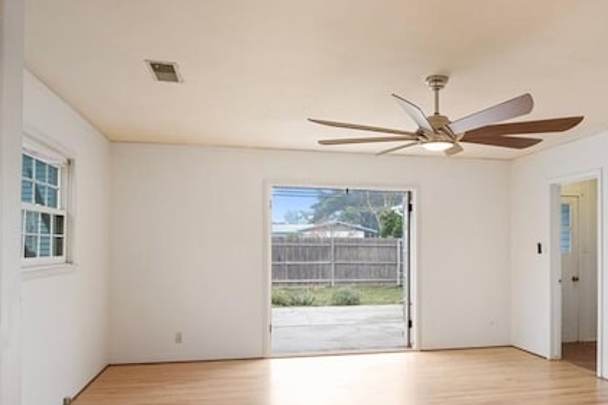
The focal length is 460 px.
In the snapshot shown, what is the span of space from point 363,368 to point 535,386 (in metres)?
1.69

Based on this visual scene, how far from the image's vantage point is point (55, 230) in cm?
396

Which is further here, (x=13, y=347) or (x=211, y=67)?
(x=211, y=67)

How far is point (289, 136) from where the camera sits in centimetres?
479

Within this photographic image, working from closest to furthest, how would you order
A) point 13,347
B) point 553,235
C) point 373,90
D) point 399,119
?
point 13,347, point 373,90, point 399,119, point 553,235

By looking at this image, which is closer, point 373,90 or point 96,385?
point 373,90

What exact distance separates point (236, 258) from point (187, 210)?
75 cm

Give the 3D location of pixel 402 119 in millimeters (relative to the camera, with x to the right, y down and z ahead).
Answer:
(862, -711, 4019)

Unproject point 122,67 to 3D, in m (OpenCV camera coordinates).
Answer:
(-1.12, -0.82, 3.08)

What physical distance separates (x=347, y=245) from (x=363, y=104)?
5.35 m

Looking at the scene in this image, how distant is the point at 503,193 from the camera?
576 cm

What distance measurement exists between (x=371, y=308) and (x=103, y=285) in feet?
17.3

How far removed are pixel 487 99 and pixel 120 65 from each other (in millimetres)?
2516

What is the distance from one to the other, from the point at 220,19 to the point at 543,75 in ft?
6.66

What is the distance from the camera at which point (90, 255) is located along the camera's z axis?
14.8ft

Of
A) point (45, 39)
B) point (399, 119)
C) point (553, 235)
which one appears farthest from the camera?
point (553, 235)

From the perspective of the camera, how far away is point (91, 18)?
2.43 meters

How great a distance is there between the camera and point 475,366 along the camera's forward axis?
4.62 meters

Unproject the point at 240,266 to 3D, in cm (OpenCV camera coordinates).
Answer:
(-70, 74, 527)

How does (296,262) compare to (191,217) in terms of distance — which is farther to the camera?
(296,262)

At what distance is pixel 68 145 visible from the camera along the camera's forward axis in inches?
156

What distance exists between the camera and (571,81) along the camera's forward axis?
3021mm

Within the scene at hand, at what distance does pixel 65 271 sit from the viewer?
3.83 meters
